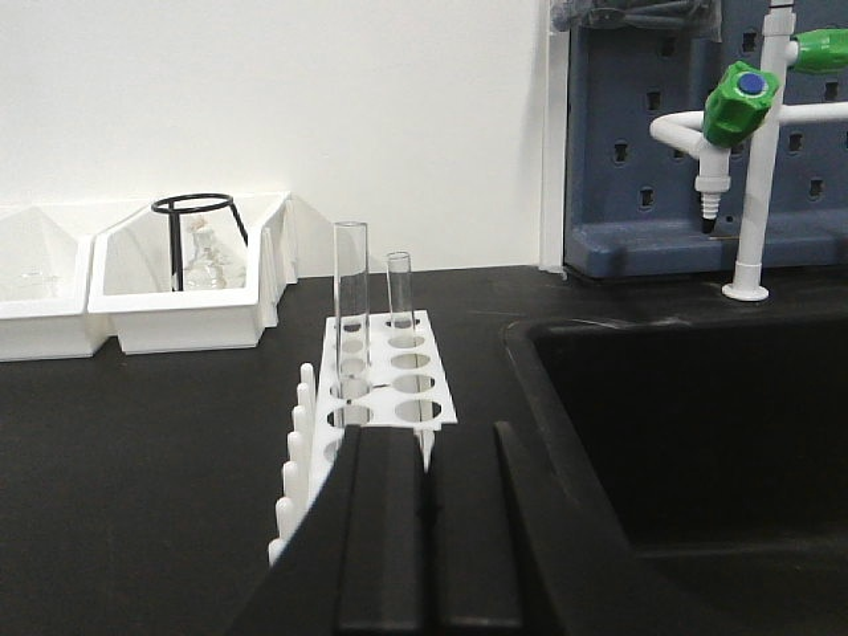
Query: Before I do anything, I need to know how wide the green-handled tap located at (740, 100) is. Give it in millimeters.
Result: About 38 millimeters.
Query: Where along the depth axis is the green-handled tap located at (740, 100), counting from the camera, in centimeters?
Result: About 44.3 centimeters.
